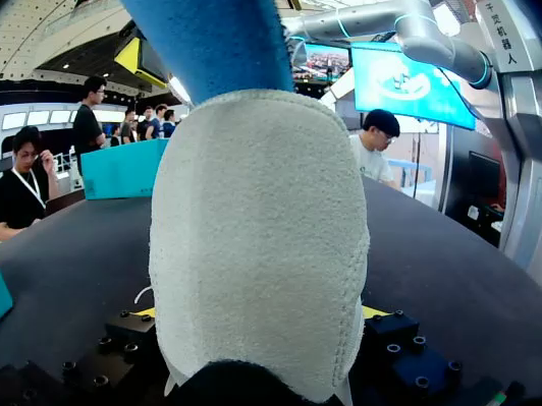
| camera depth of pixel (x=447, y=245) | 233 millimeters |
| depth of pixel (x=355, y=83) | 1477 millimeters |
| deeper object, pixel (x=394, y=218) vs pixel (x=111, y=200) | pixel (x=111, y=200) |
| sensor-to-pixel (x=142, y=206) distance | 392 millimeters |
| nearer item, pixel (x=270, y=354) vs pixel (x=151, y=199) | pixel (x=270, y=354) |
